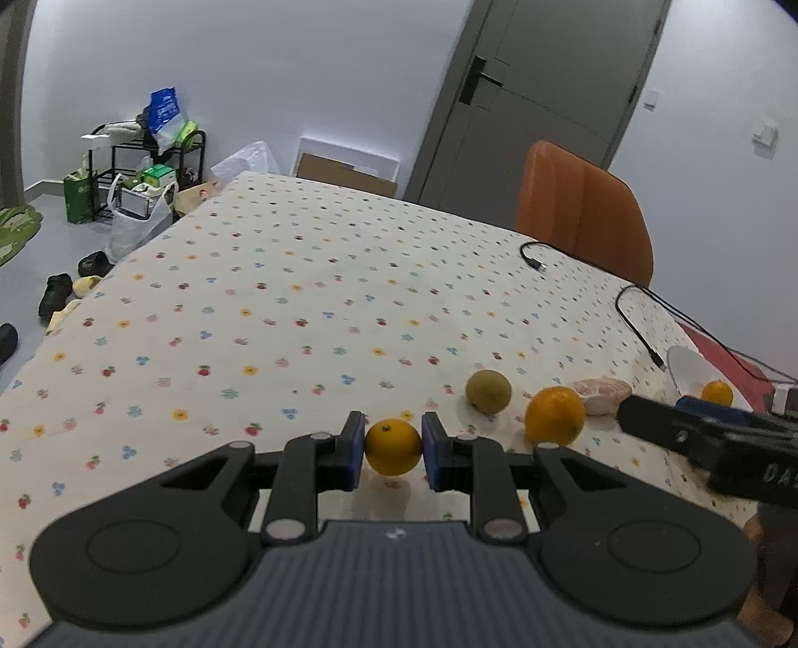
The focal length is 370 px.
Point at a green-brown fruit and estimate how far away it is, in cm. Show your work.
Location: (489, 390)
Endpoints: (472, 374), (505, 407)
Size in pixels = sqrt((505 - 472)^2 + (407 - 374)^2) = 47 px
Actual size: about 2.9 cm
Depth = focal length * actual size / size in pixels = 370 * 2.9 / 47 = 22.8 cm
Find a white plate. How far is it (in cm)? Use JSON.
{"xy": [691, 370], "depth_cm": 32.5}
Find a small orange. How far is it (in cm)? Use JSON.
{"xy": [555, 410], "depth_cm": 19.6}
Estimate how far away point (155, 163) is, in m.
1.333
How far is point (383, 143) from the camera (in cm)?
150.8
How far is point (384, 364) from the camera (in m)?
0.232
